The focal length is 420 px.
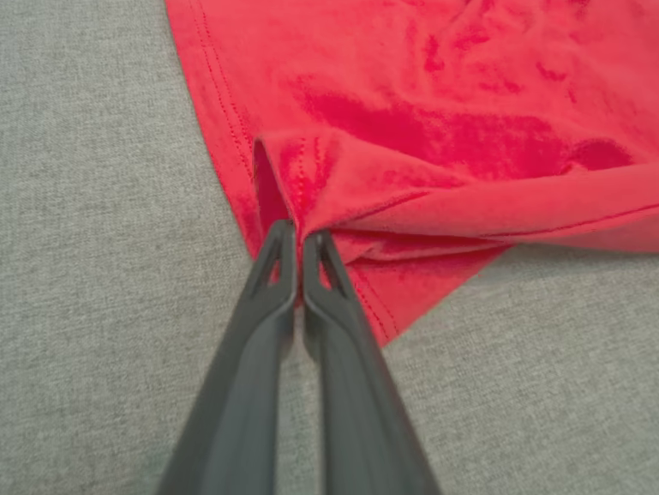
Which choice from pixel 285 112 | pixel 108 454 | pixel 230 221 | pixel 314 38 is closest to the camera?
pixel 108 454

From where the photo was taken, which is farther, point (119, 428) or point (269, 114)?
point (269, 114)

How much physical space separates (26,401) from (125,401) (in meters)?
0.03

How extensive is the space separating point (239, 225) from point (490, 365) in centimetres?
10.0

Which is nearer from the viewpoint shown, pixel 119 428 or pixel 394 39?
pixel 119 428

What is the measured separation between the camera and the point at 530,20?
0.724 feet

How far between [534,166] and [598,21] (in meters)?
0.12

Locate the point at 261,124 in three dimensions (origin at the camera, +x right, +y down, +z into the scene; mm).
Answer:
(-27, -50, 165)

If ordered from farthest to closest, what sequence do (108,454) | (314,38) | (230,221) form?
(314,38)
(230,221)
(108,454)

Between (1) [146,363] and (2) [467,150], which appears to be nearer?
(1) [146,363]

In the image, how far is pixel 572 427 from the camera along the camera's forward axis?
0.15m

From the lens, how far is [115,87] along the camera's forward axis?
0.532 ft

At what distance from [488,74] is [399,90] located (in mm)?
50

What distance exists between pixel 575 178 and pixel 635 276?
54 millimetres

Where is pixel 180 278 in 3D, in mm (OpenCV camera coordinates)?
(-50, 10, 139)

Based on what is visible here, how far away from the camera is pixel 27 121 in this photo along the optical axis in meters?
0.15

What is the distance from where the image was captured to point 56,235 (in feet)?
0.44

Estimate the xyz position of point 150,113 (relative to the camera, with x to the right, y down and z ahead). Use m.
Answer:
(-0.073, -0.054, 0.160)

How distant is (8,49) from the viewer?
16.1 cm

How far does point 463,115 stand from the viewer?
18.5 centimetres

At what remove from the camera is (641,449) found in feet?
0.51

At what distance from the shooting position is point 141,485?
11.7 cm

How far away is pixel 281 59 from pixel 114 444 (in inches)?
6.34
